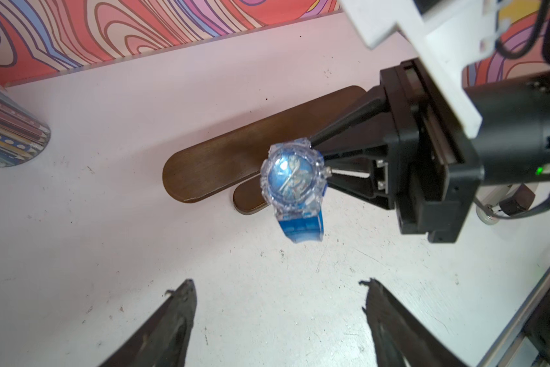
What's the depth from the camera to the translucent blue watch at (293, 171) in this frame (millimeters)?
120 mm.
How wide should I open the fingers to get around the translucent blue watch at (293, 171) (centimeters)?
4 cm.
